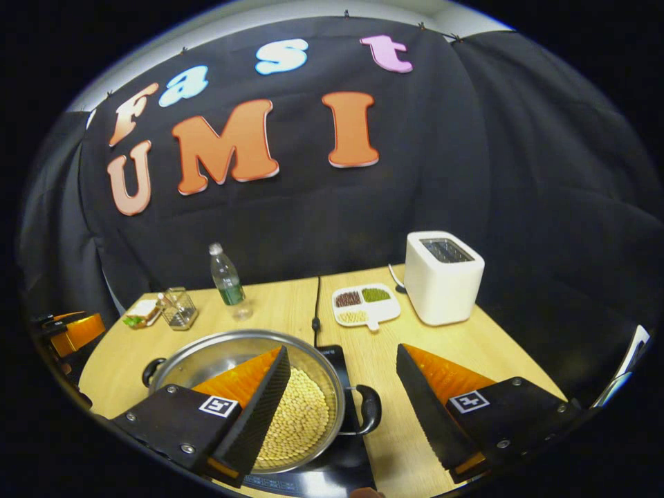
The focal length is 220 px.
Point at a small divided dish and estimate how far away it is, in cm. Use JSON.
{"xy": [357, 310], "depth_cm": 52.6}
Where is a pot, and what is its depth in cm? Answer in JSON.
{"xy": [218, 351], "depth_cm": 29.0}
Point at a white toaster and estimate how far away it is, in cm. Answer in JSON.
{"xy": [443, 265], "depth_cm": 38.7}
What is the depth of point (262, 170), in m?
0.63
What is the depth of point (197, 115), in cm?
49.3
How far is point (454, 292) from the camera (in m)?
0.39
